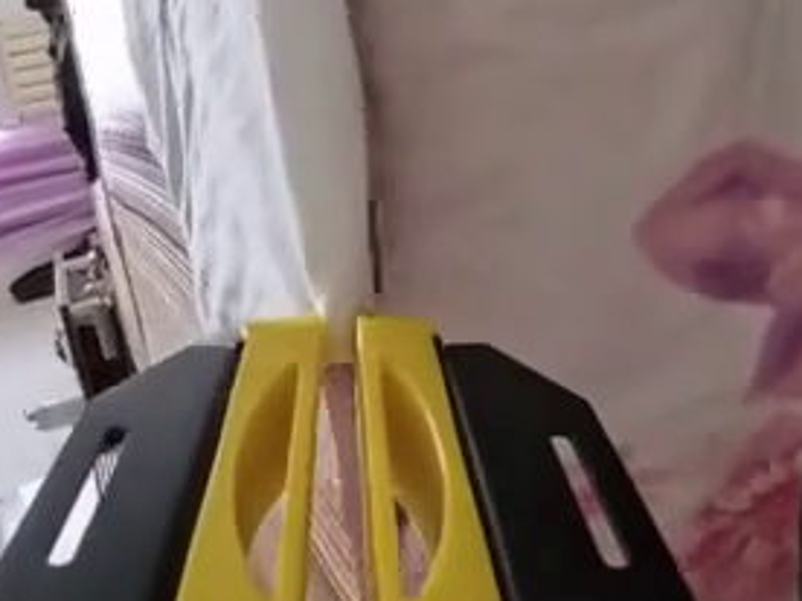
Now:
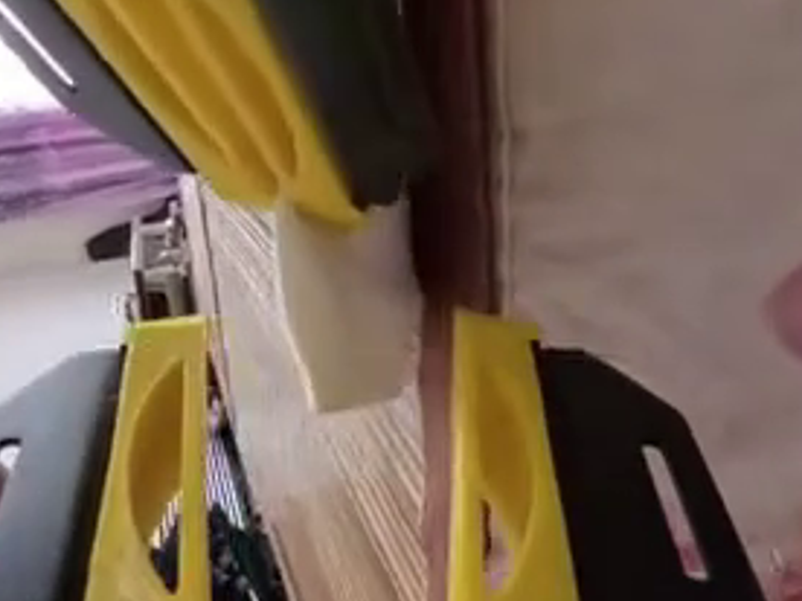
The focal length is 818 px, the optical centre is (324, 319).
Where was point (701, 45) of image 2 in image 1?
out of view
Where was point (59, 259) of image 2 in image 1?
out of view
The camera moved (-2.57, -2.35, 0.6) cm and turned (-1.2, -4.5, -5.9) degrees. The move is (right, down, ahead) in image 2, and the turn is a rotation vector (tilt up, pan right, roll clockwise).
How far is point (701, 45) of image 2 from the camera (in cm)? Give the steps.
Match in image 1: out of view, so can't triangulate
Estimated depth: about 32.4 cm
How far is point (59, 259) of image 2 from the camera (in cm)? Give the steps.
Match in image 1: out of view, so can't triangulate
Estimated depth: about 550.8 cm
